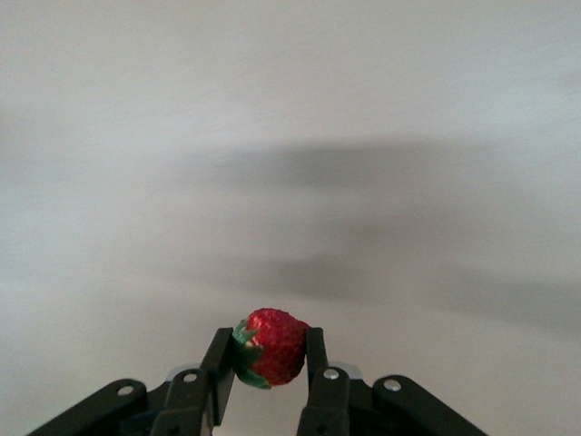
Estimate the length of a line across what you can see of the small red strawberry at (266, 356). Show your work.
Physical size ≈ 3.2 cm
Endpoints: (263, 388), (273, 308)
Size in the image = √((273 − 263)² + (388 − 308)²) = 81 px
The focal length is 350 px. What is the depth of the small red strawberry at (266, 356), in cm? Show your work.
Distance from the camera = focal length × physical size ÷ size in the image = 350 × 3.2 ÷ 81 = 13.8 cm
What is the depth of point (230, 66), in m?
0.262
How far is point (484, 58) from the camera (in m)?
0.197
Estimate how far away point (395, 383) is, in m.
0.108
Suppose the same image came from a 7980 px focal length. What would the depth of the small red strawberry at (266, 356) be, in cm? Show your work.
Distance from the camera = focal length × physical size ÷ size in the image = 7980 × 3.2 ÷ 81 = 315.3 cm
